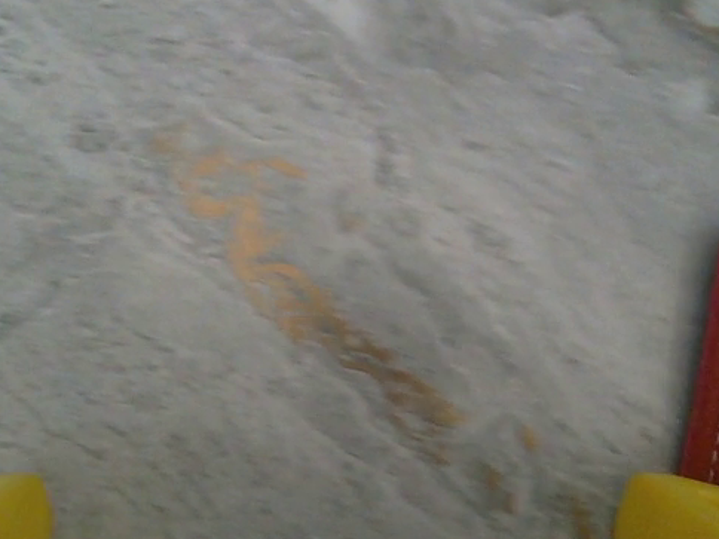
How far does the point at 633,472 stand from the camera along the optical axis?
0.095m

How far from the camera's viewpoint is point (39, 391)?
9.8 centimetres

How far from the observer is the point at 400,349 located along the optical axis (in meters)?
0.098

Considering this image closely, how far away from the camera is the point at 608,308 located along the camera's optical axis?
98 millimetres

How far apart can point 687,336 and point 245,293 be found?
0.073 meters

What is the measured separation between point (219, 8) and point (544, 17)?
56 mm

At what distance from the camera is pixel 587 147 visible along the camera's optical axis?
10.0cm

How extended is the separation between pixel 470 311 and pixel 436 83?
0.128ft

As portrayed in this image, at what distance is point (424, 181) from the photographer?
10.0 centimetres

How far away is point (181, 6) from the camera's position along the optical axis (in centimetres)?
10.3

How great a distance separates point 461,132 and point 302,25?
0.034 meters

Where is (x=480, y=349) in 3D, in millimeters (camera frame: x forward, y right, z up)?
(97, 20, -13)

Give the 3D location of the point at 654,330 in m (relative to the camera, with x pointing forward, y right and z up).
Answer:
(0.097, 0.048, -0.010)

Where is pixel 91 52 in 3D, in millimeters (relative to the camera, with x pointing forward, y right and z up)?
(103, -48, 39)

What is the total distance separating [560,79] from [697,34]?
0.024 meters

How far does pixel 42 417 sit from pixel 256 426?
1.49 inches

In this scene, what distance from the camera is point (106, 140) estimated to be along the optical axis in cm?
10.2

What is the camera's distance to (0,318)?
99 millimetres
